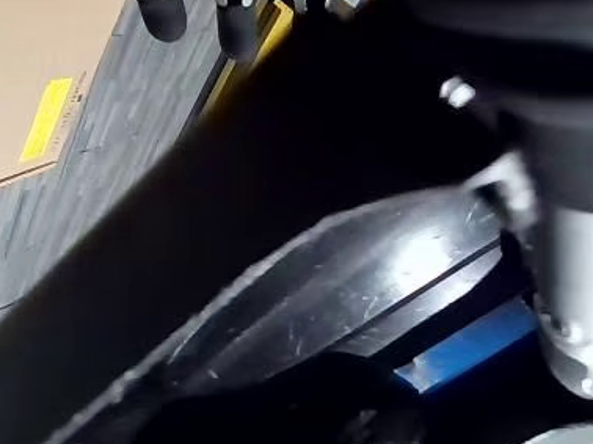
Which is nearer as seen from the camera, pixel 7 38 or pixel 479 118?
pixel 479 118

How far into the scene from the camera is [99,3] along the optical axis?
388 millimetres

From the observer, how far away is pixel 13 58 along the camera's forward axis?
1.139ft

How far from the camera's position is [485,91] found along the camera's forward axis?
7.7 cm

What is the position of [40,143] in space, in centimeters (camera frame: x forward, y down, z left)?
(44.8, -7.3, 23.9)

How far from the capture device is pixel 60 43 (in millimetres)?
378

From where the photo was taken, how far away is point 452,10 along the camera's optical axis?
2.52 inches

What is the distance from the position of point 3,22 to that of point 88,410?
1.000 ft

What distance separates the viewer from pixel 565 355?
0.155 metres

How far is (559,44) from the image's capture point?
0.062 metres

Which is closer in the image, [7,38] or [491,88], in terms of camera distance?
[491,88]

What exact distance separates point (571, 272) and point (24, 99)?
408mm

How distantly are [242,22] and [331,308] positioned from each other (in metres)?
0.152

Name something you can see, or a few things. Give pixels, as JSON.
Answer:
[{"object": "small yellow sticker", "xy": [44, 116]}]

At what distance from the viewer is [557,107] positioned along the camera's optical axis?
0.067 metres

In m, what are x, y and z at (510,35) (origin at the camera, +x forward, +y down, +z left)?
(0.063, -0.024, -0.027)

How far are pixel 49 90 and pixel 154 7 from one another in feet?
1.003
